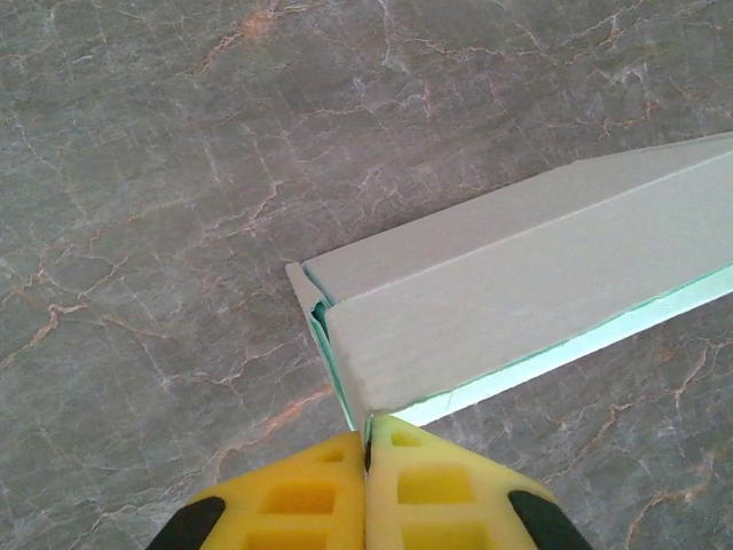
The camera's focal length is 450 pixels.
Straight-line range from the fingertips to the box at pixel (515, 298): 2 inches.
